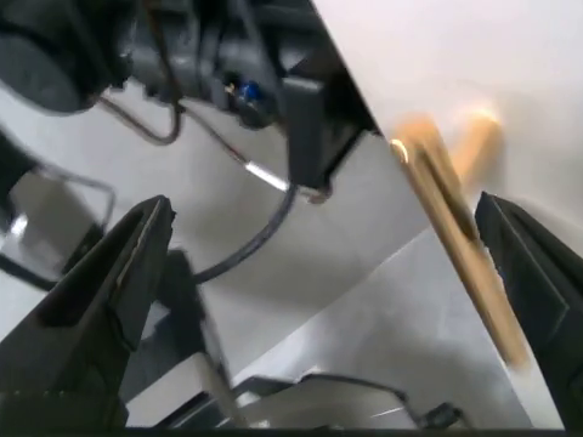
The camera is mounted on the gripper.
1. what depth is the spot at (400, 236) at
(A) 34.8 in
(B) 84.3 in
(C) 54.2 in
(A) 34.8 in
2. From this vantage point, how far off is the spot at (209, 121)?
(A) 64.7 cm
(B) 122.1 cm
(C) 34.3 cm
(A) 64.7 cm
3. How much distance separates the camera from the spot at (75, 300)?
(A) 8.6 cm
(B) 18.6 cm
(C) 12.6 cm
(A) 8.6 cm
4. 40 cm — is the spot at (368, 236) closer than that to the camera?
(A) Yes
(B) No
(B) No
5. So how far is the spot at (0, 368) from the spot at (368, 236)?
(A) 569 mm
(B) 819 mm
(B) 819 mm
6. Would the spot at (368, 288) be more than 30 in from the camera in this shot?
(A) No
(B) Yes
(B) Yes
